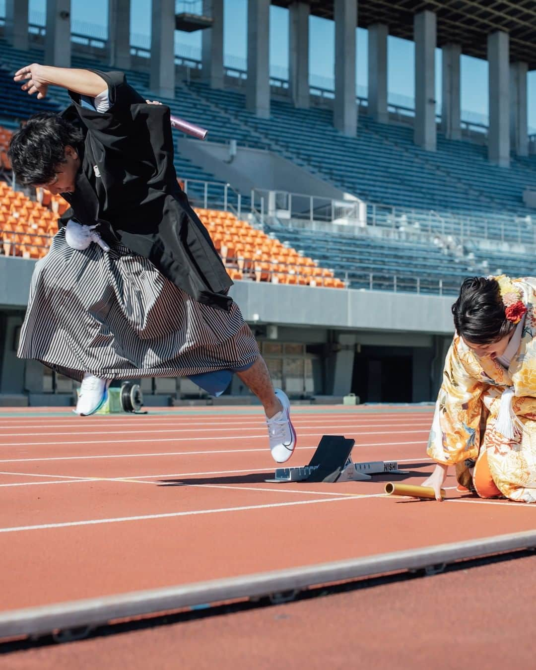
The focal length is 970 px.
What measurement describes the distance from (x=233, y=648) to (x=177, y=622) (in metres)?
0.25

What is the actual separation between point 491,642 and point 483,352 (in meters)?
2.06

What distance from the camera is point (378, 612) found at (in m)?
2.45

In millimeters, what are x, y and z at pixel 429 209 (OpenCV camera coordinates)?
(4952, -3853, 29812)

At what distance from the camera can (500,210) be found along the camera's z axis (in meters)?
32.6

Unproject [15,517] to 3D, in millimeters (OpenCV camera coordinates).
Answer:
(-1028, 743, 3949)

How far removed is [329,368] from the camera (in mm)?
24250

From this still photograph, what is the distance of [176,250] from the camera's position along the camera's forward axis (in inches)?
185

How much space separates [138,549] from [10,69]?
89.8 ft

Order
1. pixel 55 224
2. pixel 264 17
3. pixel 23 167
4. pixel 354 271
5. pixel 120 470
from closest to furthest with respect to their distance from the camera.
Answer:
pixel 23 167
pixel 120 470
pixel 55 224
pixel 354 271
pixel 264 17

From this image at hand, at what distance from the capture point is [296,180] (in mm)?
29781

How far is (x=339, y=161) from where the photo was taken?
103 ft

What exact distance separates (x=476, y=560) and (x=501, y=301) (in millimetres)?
1260

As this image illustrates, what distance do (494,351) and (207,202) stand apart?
810 inches

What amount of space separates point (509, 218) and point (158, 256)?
93.6 feet

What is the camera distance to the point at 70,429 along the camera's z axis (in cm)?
1138

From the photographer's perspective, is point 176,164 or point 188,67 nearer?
point 176,164

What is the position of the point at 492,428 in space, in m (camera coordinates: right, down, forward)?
(1.03, 0.43, 4.46)

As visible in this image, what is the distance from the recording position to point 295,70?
36844mm

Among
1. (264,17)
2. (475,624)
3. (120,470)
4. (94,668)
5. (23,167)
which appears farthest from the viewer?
(264,17)

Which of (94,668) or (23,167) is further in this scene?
(23,167)

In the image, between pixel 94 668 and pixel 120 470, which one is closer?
pixel 94 668

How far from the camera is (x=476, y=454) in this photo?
4.57 metres
